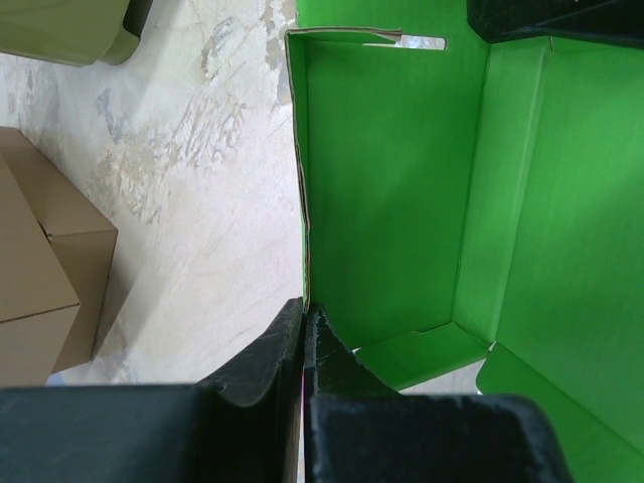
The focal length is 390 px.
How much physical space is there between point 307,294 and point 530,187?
9.0 cm

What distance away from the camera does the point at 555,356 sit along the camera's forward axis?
0.472 feet

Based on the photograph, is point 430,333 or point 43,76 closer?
point 430,333

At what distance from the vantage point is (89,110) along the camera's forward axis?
0.398 metres

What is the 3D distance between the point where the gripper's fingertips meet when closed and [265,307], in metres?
0.150

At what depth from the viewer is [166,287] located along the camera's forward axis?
358mm

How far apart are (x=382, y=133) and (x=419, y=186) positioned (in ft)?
0.088

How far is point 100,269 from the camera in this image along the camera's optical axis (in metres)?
0.398

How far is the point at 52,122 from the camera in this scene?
445 mm

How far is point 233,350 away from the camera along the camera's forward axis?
316 mm

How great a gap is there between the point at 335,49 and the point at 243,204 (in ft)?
0.612

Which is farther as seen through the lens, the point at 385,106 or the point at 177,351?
the point at 177,351

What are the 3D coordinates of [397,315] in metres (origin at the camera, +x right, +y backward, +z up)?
(0.030, -0.169, -0.030)

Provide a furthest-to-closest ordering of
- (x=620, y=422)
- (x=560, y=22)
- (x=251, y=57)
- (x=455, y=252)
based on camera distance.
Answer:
(x=251, y=57), (x=455, y=252), (x=620, y=422), (x=560, y=22)

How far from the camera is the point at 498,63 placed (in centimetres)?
14.2

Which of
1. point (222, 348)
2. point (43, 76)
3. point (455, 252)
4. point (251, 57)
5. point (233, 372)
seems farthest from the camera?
point (43, 76)

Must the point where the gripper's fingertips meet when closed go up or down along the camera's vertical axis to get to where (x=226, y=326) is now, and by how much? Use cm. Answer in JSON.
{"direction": "down", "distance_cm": 4.2}

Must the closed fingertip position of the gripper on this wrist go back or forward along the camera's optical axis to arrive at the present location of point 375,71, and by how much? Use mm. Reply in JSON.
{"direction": "back", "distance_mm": 21}

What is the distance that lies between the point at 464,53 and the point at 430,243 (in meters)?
0.071

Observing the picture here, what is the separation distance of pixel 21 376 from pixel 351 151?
14.80 inches

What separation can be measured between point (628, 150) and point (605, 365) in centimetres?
6.9

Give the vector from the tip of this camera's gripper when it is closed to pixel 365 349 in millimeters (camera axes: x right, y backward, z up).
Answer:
(24, -19, -20)

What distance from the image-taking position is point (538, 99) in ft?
0.441

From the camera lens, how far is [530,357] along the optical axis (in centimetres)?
15.3

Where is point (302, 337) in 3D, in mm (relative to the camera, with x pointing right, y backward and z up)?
(-7, -106, -25)

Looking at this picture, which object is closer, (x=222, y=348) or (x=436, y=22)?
(x=436, y=22)

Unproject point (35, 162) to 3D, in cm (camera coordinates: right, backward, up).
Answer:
(-33.4, -44.2, 9.4)
